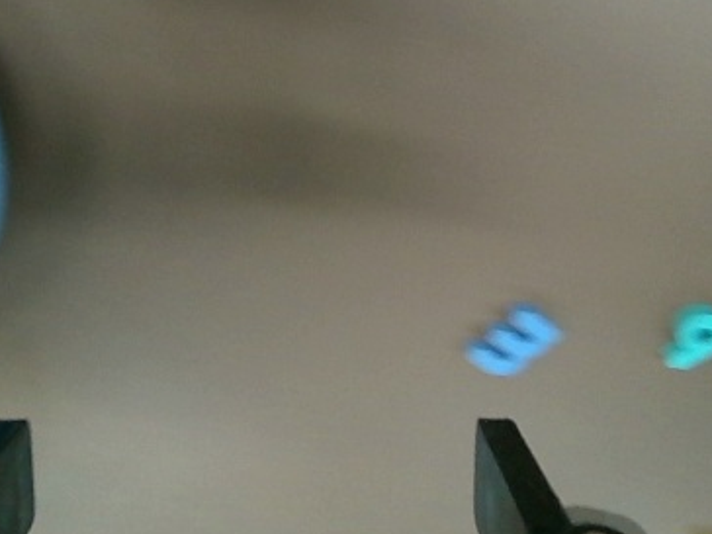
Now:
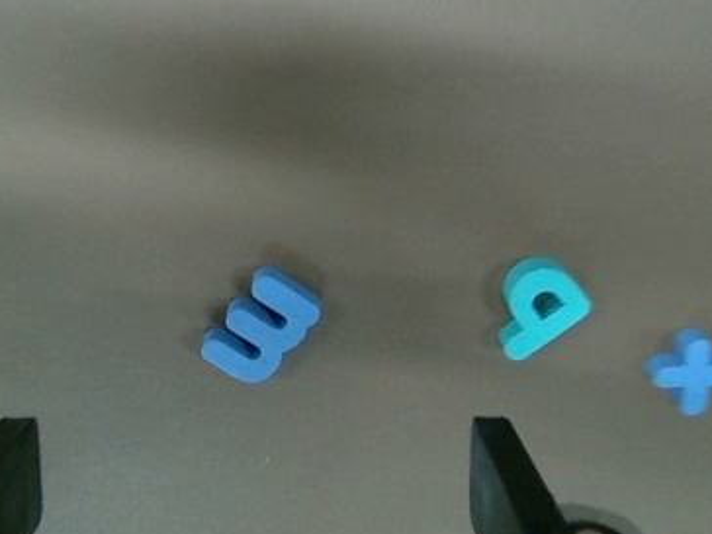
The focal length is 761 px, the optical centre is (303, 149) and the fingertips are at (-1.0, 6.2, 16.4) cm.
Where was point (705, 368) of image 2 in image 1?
out of view
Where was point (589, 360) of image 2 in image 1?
out of view
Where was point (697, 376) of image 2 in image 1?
out of view
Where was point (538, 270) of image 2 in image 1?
[700, 313]
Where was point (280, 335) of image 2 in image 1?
[527, 349]
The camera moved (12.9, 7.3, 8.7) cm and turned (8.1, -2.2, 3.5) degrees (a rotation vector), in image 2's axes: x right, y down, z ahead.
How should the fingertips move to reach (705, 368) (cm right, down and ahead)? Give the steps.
In image 1: out of view, so can't triangulate
Depth by eye: about 24.7 cm
Right of the camera: about 13.2 cm
Down from the camera: about 7.2 cm
From the fingertips = (right, down, depth) - fingertips = (13.2, 7.2, 24.7) - (-1.0, 6.2, 16.4) = (14.2, 1.0, 8.3) cm
Would the fingertips close on that exact spot? no
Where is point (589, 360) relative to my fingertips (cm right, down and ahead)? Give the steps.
In image 1: out of view, so can't triangulate
Depth by eye: about 25.2 cm
Right of the camera: about 9.6 cm
Down from the camera: about 7.1 cm
From the fingertips = (right, down, depth) - fingertips = (9.6, 7.1, 25.2) - (-1.0, 6.2, 16.4) = (10.6, 0.9, 8.8) cm
Would the fingertips close on that exact spot? no
